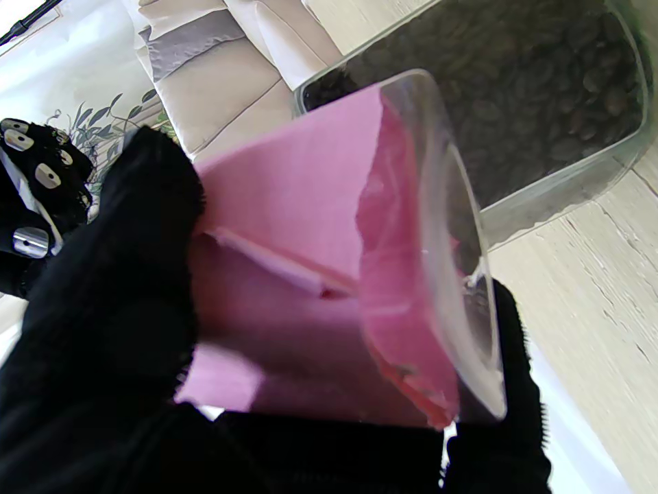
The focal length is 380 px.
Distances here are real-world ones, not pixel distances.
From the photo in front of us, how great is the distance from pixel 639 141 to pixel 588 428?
408 mm

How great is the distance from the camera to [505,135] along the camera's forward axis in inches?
5.71

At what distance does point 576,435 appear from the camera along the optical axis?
0.43 m

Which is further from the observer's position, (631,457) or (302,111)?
(631,457)

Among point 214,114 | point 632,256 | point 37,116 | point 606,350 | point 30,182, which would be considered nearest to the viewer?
point 30,182

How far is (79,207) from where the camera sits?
18.4 cm

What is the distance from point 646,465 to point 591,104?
0.37m

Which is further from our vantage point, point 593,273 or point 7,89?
point 7,89

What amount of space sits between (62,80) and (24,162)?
0.84 m

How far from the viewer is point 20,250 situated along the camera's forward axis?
0.527 ft

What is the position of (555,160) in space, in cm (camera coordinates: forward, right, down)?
(14.8, 8.5, -3.3)

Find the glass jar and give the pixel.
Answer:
(492, 88)

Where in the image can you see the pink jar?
[321,260]

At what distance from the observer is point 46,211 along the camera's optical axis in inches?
6.71

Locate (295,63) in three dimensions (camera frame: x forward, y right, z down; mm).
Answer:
(647, -60, -315)

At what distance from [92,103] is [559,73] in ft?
2.75

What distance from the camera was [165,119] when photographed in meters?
0.64

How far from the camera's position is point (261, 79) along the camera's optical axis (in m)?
0.65

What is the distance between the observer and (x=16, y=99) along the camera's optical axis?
82.3 centimetres
